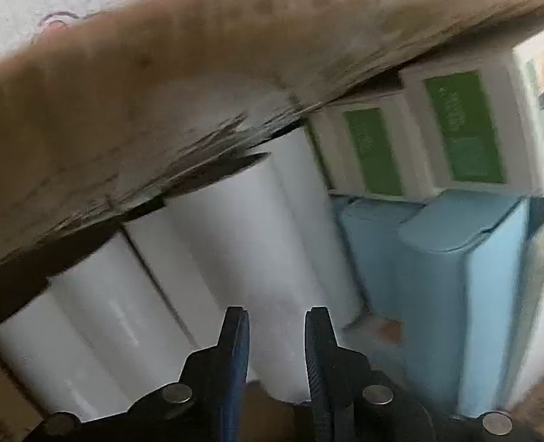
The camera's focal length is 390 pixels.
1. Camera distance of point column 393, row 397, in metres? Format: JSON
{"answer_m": 0.074}
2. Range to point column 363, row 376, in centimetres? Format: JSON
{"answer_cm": 8.7}
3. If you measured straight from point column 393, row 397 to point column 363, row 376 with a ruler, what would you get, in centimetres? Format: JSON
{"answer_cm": 1.3}
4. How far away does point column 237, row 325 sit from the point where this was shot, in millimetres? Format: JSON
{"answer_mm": 111}
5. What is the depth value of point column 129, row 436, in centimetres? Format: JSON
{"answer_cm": 6.6}
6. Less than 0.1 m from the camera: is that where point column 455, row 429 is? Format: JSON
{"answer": true}
